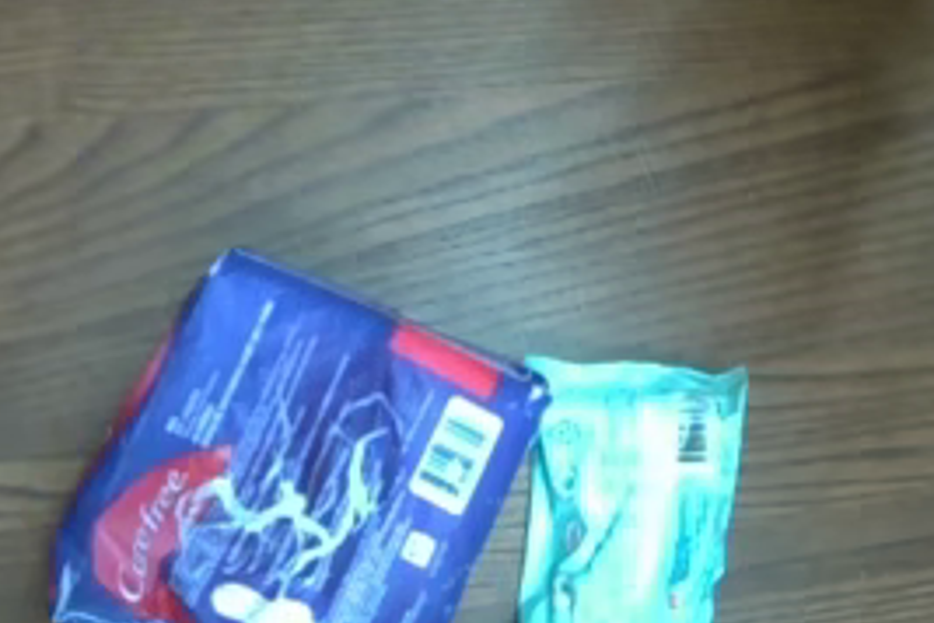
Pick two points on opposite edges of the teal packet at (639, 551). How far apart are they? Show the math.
True size ≈ 6.8 cm
Opposite edges: (526, 551), (722, 551)
Size in pixels = 722 - 526 = 196 px
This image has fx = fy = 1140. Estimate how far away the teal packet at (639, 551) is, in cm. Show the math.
Distance = focal length · true size / size in pixels = 1140 · 6.8 / 196 = 39.6 cm
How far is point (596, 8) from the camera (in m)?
0.479
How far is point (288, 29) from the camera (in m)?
0.452
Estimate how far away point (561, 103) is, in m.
0.464
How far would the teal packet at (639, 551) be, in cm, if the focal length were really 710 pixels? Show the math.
Distance = focal length · true size / size in pixels = 710 · 6.8 / 196 = 24.6 cm
